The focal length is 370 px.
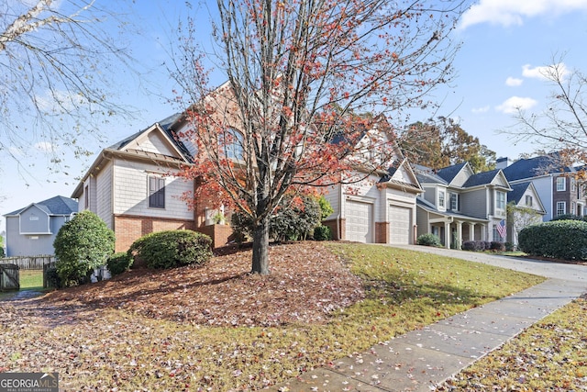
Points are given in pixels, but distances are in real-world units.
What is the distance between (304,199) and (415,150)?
18.3 feet

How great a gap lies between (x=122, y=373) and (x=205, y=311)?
2.81m

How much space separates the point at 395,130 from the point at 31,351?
779cm

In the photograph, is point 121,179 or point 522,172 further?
point 522,172

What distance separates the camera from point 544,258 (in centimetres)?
1858

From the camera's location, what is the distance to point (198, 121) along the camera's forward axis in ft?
28.6

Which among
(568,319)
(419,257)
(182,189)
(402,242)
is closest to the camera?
(568,319)

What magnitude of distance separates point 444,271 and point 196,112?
8.33 metres

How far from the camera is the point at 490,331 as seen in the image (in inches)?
236

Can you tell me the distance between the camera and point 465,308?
295 inches

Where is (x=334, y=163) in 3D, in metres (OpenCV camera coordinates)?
(0.87, -0.68, 7.88)

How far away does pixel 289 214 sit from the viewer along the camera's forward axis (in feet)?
44.1

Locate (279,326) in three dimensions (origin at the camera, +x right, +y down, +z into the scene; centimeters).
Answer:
(-24, 222, 630)

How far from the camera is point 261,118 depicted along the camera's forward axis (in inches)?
327

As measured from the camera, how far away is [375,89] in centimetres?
811

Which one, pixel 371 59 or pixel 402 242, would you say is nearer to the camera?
pixel 371 59

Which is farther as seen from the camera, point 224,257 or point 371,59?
point 224,257

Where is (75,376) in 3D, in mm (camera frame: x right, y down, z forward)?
(-2597, 2154, 4406)

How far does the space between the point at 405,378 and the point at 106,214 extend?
1421cm

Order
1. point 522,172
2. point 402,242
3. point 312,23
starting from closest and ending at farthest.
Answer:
point 312,23
point 402,242
point 522,172

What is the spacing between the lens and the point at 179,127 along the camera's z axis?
57.2ft

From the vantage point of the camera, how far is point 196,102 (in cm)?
892

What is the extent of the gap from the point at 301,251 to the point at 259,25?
23.6 feet
